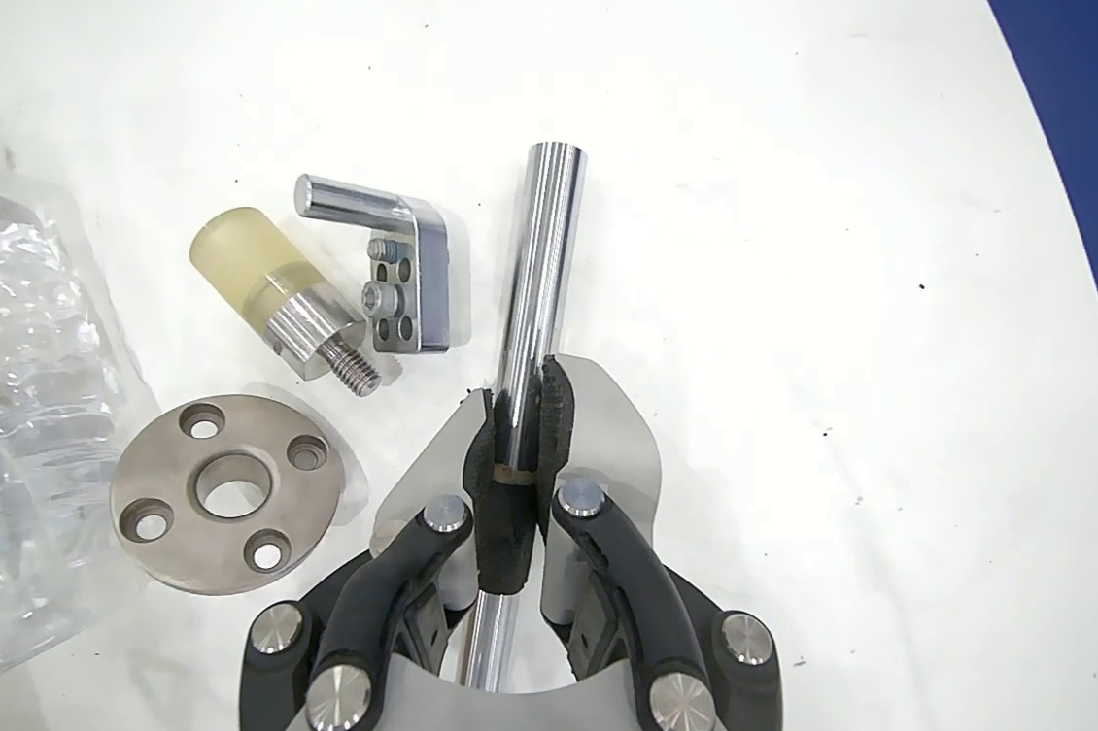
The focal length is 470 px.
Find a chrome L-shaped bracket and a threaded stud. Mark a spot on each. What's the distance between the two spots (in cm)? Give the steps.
Chrome L-shaped bracket: pixel (398, 259), depth: about 12.5 cm
Threaded stud: pixel (272, 294), depth: about 12.7 cm
Difference across the image: about 3.5 cm
Depth difference = 12.7 - 12.5 = 0.2 cm
Straight-line distance = sqrt(difference across the image^2 + depth difference^2) = sqrt(3.5^2 + 0.2^2) = 3.5 cm
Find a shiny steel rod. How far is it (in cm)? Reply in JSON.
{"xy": [539, 255], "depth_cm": 11.1}
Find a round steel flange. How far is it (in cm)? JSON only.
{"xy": [224, 492], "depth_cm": 15.5}
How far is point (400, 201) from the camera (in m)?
0.121
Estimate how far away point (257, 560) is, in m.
0.131
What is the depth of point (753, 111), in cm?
12.7
